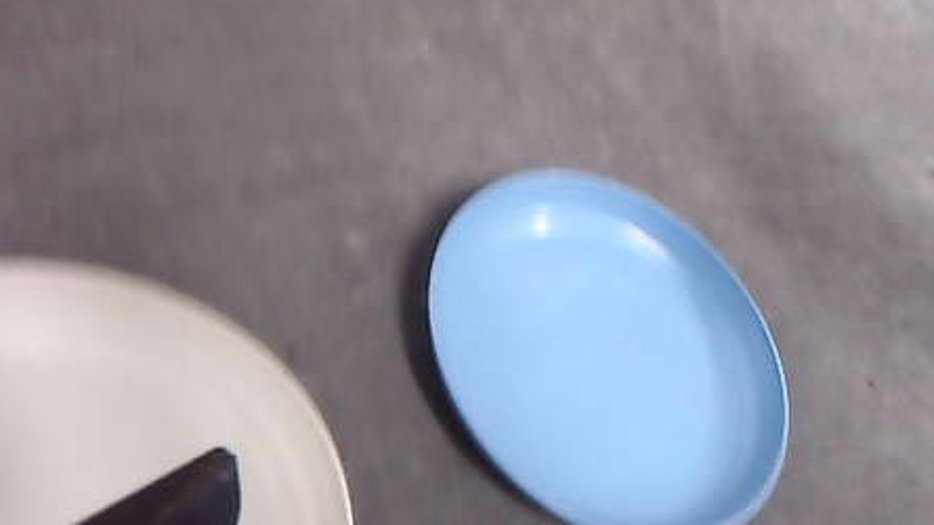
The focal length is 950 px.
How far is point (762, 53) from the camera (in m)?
0.741
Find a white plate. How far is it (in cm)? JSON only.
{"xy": [68, 381], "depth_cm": 34.3}
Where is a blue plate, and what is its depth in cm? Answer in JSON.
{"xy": [609, 360], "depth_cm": 47.1}
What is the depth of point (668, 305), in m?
0.514
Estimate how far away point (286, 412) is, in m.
0.371
